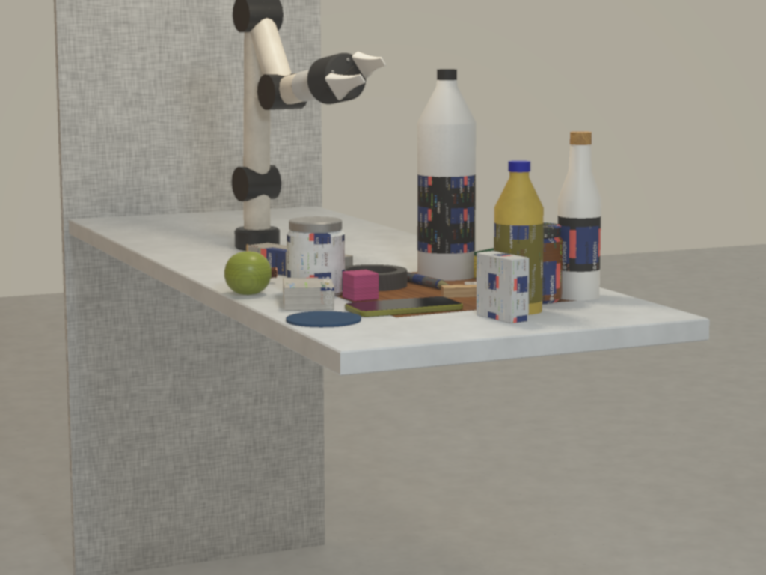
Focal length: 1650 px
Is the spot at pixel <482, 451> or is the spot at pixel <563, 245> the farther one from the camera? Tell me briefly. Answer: Looks like the spot at pixel <482, 451>.
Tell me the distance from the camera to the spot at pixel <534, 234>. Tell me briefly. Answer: It's 2.17 m away.
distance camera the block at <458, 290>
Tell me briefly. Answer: It's roughly 2.32 m from the lens.
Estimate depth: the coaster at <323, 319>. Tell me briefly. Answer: Maybe 2.13 m.
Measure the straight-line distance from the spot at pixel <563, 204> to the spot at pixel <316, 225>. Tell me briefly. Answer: Somewhere around 0.34 m.
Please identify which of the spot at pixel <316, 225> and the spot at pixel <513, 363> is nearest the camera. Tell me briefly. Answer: Closer: the spot at pixel <316, 225>
